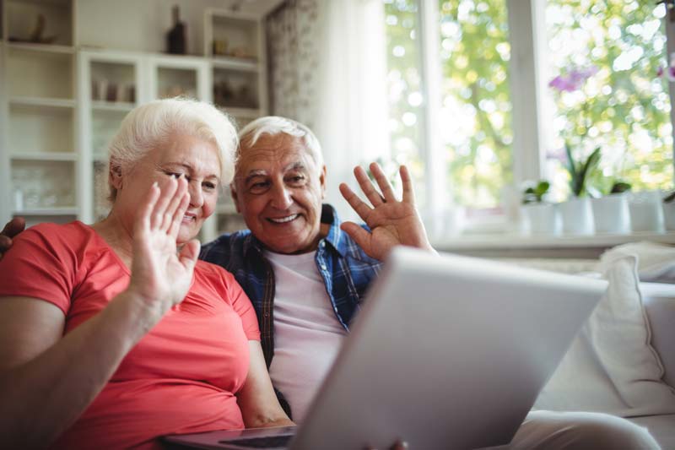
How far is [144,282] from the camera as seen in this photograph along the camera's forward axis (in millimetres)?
912

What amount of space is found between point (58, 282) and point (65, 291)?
0.07 ft

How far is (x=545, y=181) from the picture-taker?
2502mm

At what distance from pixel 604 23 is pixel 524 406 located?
6.75ft

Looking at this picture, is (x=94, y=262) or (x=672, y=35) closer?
(x=94, y=262)

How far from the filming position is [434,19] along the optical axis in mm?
3482

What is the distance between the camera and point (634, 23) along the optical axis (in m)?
2.35

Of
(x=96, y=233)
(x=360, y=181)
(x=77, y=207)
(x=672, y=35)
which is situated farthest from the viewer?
(x=77, y=207)

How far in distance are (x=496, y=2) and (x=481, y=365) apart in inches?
103

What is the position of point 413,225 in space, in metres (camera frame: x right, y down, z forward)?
(0.19, 0.00, 1.48)

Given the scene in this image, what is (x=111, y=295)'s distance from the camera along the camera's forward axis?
1.11 m

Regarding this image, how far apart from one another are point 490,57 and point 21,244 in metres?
2.60

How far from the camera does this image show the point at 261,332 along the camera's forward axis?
1528 mm

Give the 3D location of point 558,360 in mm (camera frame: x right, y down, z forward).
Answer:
(355, 217, 961)

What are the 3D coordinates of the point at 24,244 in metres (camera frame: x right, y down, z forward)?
(-0.56, 0.03, 1.07)

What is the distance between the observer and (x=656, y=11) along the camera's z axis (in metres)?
2.24

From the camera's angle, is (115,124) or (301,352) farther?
(115,124)

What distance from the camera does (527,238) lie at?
2498mm

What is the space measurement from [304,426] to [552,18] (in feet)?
8.41

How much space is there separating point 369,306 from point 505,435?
540 mm

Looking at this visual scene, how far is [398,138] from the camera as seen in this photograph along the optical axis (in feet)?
12.5

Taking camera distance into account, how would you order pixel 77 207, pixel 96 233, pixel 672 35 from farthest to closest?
pixel 77 207 → pixel 672 35 → pixel 96 233

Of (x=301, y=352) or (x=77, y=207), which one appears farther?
(x=77, y=207)
